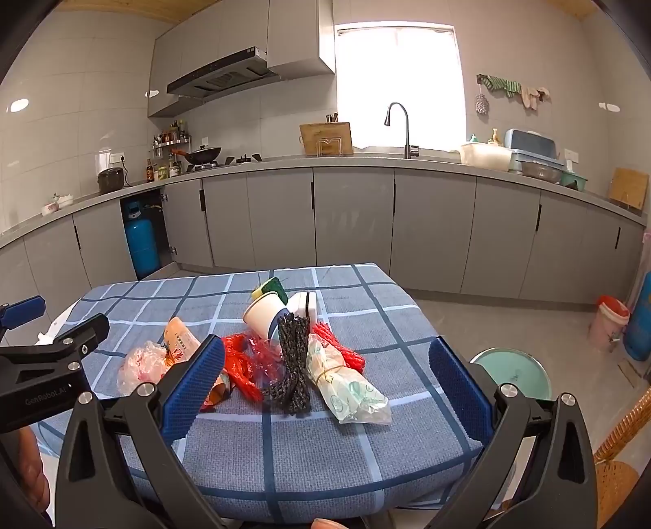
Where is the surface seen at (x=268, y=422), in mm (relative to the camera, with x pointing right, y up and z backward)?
(-68, -181, -247)

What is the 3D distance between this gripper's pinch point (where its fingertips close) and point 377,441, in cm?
18.6

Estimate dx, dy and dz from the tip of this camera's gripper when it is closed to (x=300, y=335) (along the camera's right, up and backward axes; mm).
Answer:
(-32, -46, -169)

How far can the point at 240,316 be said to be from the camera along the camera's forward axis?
0.449 metres

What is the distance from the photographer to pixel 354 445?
8.62 inches

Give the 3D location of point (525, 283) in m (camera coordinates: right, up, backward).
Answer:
(1.159, -0.090, -1.124)

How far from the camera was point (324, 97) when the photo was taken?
1.564 meters

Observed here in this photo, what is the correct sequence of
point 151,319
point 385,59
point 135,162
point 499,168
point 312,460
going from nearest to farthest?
point 312,460 → point 151,319 → point 499,168 → point 385,59 → point 135,162

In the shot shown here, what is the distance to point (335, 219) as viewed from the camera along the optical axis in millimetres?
1339

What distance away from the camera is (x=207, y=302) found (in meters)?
0.494

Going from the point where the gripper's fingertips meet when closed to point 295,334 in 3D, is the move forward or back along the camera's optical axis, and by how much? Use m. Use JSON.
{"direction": "forward", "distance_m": 0.171}

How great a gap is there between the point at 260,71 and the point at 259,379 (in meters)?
2.056

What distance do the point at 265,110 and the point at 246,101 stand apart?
0.740ft

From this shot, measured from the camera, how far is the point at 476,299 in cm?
127.3

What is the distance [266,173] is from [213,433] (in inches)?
53.48

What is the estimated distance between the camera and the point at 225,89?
5.472 feet

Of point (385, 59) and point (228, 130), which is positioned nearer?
point (385, 59)

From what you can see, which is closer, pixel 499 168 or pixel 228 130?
pixel 499 168

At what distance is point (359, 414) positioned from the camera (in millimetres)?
221

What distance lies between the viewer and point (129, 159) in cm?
161.9

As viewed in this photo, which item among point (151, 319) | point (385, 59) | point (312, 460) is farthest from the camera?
point (385, 59)

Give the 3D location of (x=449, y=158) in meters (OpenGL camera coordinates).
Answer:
(0.855, 0.757, -1.477)

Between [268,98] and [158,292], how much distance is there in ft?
6.025

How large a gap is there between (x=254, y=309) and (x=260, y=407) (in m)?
0.137

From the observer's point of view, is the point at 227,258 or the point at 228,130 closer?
the point at 227,258

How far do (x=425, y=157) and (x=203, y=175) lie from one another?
4.984 feet

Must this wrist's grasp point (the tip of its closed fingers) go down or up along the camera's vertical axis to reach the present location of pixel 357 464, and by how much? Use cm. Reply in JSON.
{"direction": "down", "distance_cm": 16.3}
